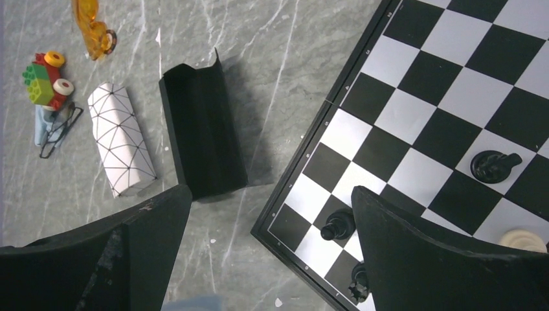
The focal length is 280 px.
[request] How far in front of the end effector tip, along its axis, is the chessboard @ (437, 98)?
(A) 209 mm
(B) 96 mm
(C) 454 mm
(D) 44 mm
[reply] B
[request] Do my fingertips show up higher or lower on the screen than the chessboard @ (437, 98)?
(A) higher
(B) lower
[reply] B
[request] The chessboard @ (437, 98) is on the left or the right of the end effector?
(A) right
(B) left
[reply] A
